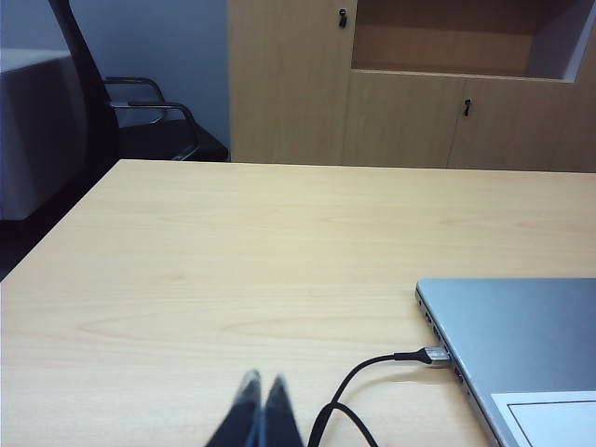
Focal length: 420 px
**The laptop, left of the hand or right of it? Answer in JSON.**
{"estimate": "right"}

**How far forward must the end effector still travel before its fingertips draw level with the laptop? Report lengths in cm. Round it. Answer in JSON.**
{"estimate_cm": 18}

